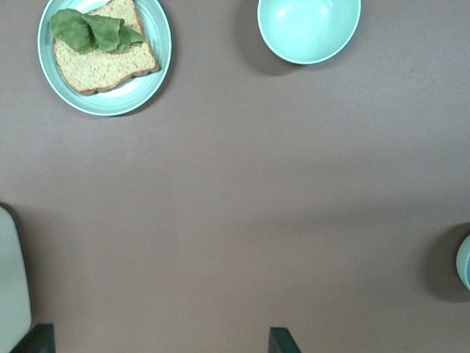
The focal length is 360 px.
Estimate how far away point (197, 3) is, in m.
0.536
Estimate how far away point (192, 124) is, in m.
0.573
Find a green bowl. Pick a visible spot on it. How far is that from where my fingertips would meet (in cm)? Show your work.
Where the fingertips would meet: at (162, 347), depth: about 16.4 cm
Green bowl: at (308, 18), depth: about 52.3 cm
Ahead = object depth - fingertip depth = 52.3 - 16.4 = 35.9 cm
Right of the fingertips: about 18.9 cm
Down from the fingertips: about -34.0 cm
Straight-line distance = sqrt(ahead^2 + right^2 + down^2) = sqrt(35.9^2 + 18.9^2 + (-34.0)^2) = 52.9 cm
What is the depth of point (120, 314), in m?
0.648
